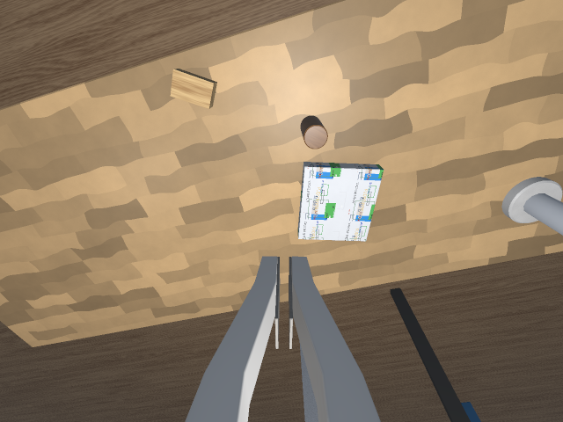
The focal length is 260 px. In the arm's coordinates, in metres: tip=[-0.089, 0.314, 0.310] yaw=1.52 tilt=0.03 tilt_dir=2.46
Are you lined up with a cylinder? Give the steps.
Cylinder: pixel (313, 132)
Going straight down, the gripper lands at: (281, 125)
Error right in the image ~ 0.044 m
Error up in the image ~ 0.006 m (measured in the arm's xy plane; from this camera angle, the point appears below the landing spot)
Image right, in the arm's axes = (cos(yaw), sin(yaw)) = (cos(1.52), sin(1.52)) = (0.051, 0.999)
Image up, in the arm's axes = (-sin(yaw), cos(yaw)) = (-0.999, 0.051)
Move = error right * image right + error up * image up = 0.044 * (0.051, 0.999) + 0.006 * (-0.999, 0.051) = (-0.004, 0.044) m
Target = tip + move = (-0.089, 0.314) + (-0.004, 0.044) = (-0.093, 0.358) m
Length of the move = sqrt((-0.004)**2 + 0.044**2) = 0.044 m
Lined up (within 0.02 m)? 0.044 >= 0.02, so no
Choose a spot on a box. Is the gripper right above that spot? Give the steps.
Box: pixel (338, 200)
Going straight down, the gripper lands at: (281, 125)
Error right in the image ~ 0.101 m
Error up in the image ~ -0.125 m
Image right, in the arm's axes = (cos(yaw), sin(yaw)) = (cos(1.52), sin(1.52)) = (0.051, 0.999)
Image up, in the arm's axes = (-sin(yaw), cos(yaw)) = (-0.999, 0.051)
Move = error right * image right + error up * image up = 0.101 * (0.051, 0.999) + (-0.125) * (-0.999, 0.051) = (0.130, 0.095) m
Target = tip + move = (-0.089, 0.314) + (0.130, 0.095) = (0.041, 0.409) m
Length of the move = sqrt(0.130**2 + 0.095**2) = 0.161 m
Lined up (within 0.02 m)? 0.161 >= 0.02, so no
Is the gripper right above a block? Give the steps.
Block: pixel (193, 88)
Going straight down, the gripper lands at: (281, 125)
Error right in the image ~ -0.129 m
Error up in the image ~ 0.058 m
Image right, in the arm's axes = (cos(yaw), sin(yaw)) = (cos(1.52), sin(1.52)) = (0.051, 0.999)
Image up, in the arm's axes = (-sin(yaw), cos(yaw)) = (-0.999, 0.051)
Move = error right * image right + error up * image up = -0.129 * (0.051, 0.999) + 0.058 * (-0.999, 0.051) = (-0.065, -0.126) m
Target = tip + move = (-0.089, 0.314) + (-0.065, -0.126) = (-0.154, 0.188) m
Length of the move = sqrt((-0.065)**2 + (-0.126)**2) = 0.142 m
Lined up (within 0.02 m)? 0.142 >= 0.02, so no
